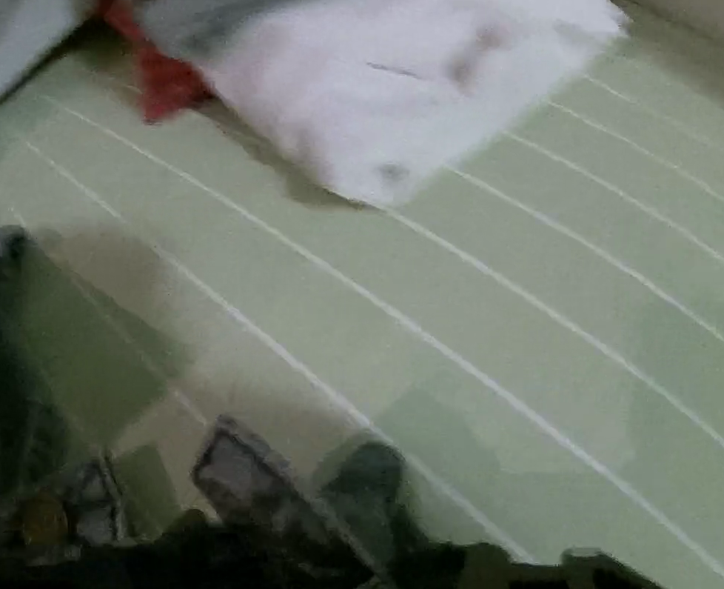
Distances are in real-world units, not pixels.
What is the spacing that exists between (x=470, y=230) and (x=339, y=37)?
0.321ft

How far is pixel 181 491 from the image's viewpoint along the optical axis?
0.559 ft

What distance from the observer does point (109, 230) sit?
25.0 centimetres

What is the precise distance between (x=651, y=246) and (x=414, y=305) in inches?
4.10

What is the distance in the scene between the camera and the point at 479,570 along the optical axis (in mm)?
82

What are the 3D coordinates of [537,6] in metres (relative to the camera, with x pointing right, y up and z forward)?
(0.088, 0.143, 0.234)

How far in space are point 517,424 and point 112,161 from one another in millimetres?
251

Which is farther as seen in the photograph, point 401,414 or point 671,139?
point 671,139

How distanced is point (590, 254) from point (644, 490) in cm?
9.3

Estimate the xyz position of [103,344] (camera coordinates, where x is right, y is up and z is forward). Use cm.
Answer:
(-10.8, -1.8, 21.1)

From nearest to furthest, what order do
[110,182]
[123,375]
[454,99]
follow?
1. [123,375]
2. [454,99]
3. [110,182]

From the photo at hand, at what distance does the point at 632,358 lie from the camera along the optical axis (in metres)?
0.18

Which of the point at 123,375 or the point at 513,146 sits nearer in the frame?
the point at 123,375

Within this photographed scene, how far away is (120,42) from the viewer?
37.5 cm

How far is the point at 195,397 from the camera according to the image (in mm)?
191

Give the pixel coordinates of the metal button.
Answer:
(44,519)

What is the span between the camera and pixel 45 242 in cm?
25.5

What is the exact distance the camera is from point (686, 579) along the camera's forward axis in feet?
0.44
